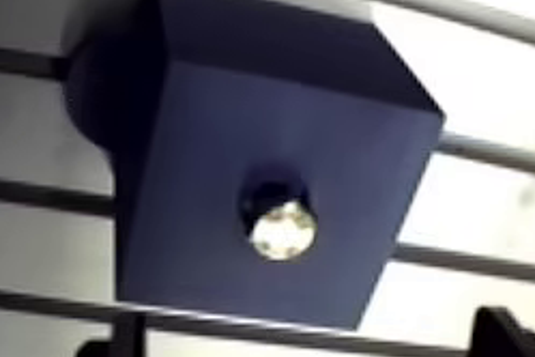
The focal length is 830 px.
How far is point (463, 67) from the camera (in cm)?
27.2
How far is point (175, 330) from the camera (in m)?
0.337
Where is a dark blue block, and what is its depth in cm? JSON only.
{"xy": [239, 93], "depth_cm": 19.9}
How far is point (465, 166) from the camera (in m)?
0.296
